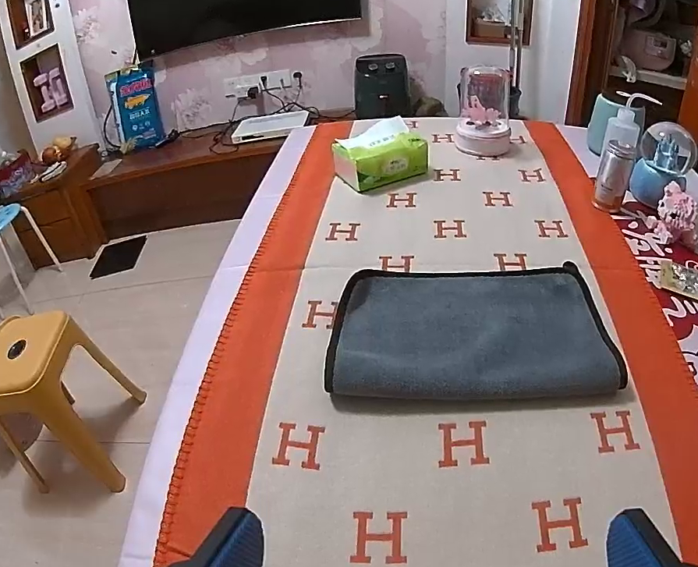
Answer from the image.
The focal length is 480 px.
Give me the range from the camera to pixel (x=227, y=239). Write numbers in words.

two hundred fourteen centimetres

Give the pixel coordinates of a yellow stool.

(x=44, y=380)

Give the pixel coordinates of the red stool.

not in frame

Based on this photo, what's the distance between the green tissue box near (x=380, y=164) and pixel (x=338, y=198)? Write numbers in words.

nine centimetres

